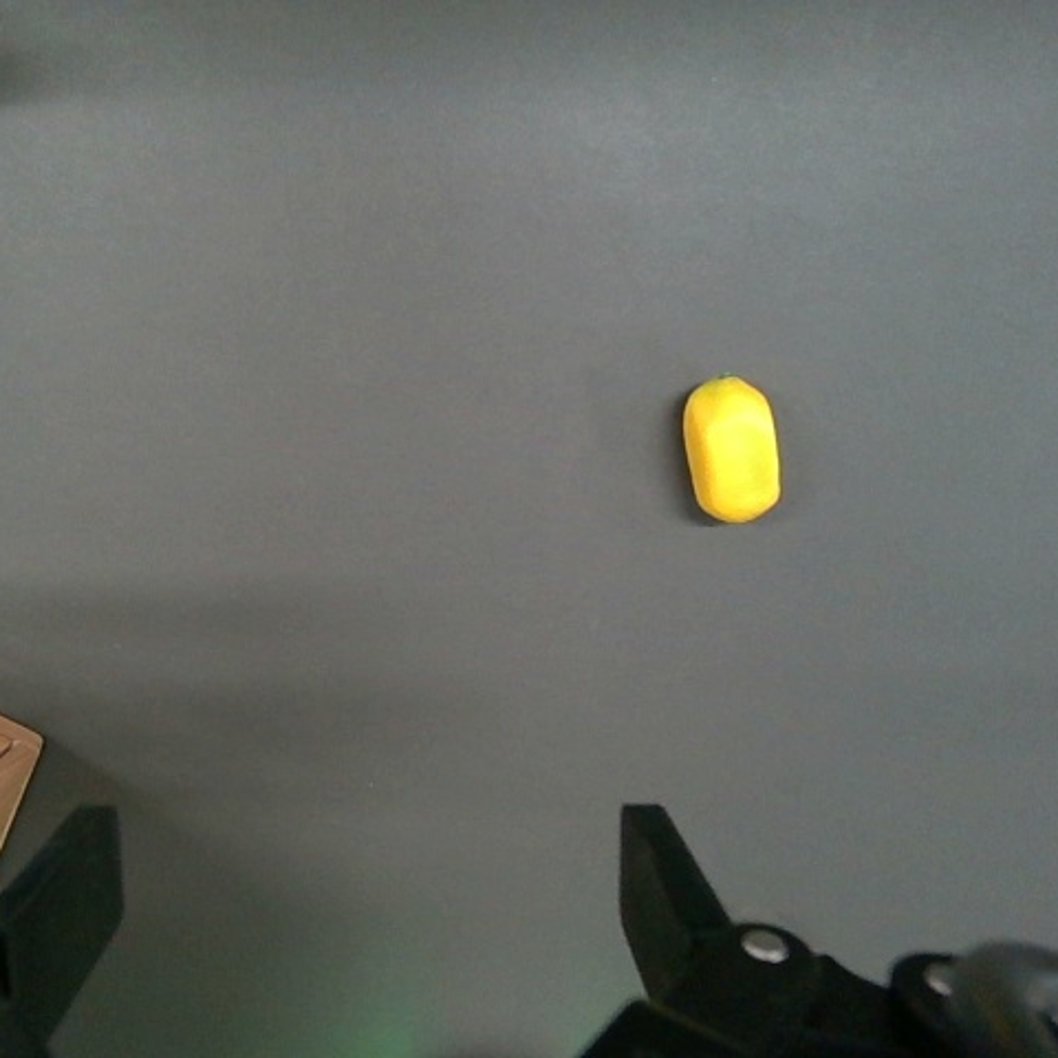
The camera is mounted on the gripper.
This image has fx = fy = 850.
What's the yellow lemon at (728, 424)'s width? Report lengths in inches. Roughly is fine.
About 2 in, judging by the image.
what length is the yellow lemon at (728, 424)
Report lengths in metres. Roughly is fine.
Somewhere around 0.08 m.
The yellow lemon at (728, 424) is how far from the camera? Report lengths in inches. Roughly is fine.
About 18 in from the camera.
